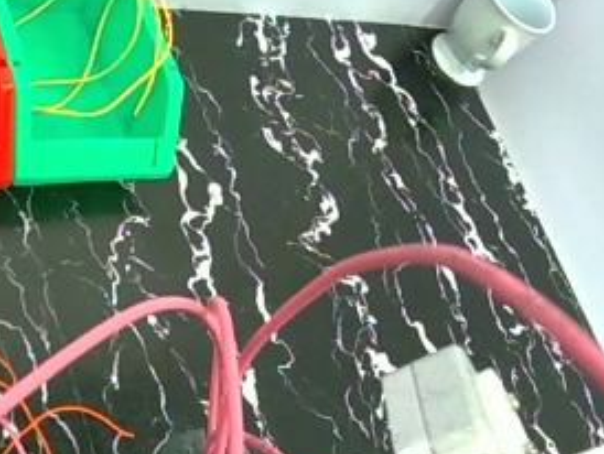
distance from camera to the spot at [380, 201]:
77.2 cm
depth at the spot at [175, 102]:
61.4 cm
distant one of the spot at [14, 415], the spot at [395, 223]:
the spot at [395, 223]
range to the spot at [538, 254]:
84.7 cm
